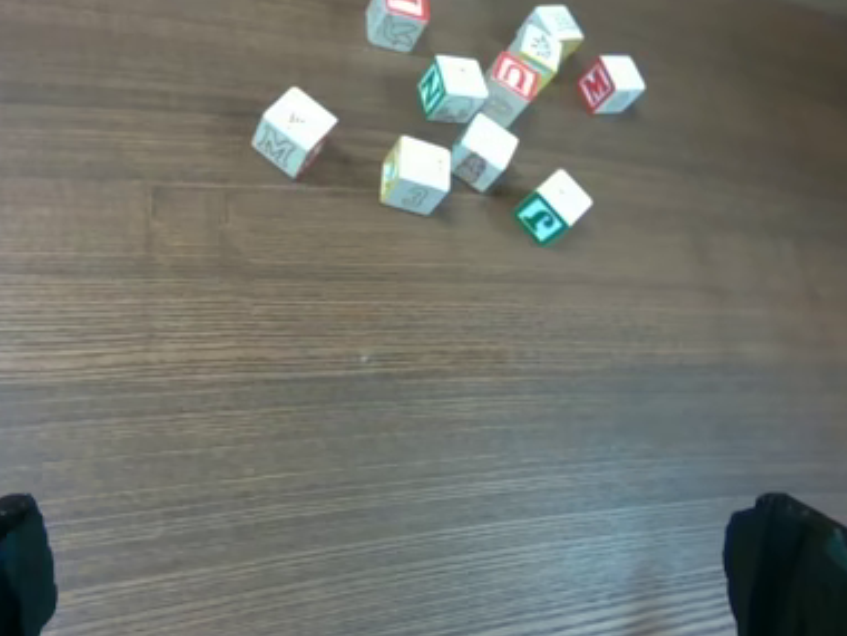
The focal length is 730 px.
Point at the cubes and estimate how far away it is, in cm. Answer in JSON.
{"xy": [453, 90], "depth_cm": 43.2}
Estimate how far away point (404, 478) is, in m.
0.345
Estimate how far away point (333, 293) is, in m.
0.372
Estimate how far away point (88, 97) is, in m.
0.362
